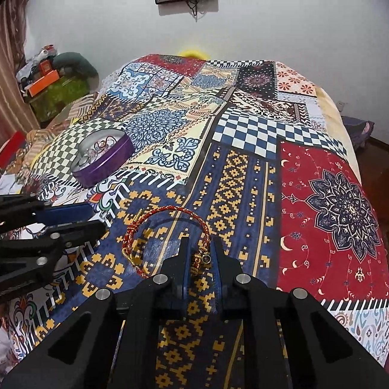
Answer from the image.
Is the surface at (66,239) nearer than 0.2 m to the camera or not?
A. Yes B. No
A. Yes
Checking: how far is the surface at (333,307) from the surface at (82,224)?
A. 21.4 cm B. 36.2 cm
A. 21.4 cm
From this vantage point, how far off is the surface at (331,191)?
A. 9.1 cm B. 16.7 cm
B. 16.7 cm
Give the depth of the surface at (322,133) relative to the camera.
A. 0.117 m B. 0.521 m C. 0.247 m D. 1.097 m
C. 0.247 m
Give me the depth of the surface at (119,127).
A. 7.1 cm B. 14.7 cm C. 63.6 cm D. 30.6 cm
D. 30.6 cm
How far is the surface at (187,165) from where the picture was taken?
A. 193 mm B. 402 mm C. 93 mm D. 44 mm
A. 193 mm
